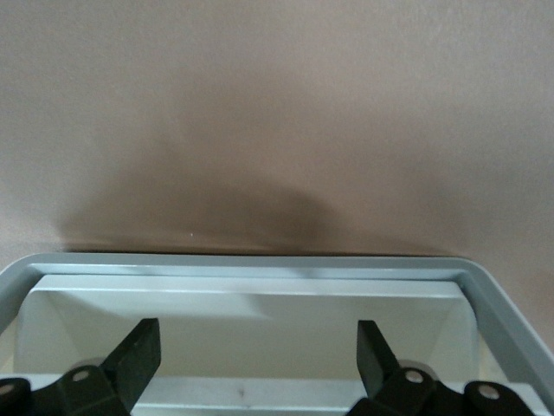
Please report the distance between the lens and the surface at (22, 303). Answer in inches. 7.3 in
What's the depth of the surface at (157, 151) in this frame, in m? 0.178 m
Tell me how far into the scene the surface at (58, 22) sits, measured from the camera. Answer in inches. 5.8 in
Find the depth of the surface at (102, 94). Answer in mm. 163 mm
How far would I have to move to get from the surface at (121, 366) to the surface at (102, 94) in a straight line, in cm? 12.5 cm
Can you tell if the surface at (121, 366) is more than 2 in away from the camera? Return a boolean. true
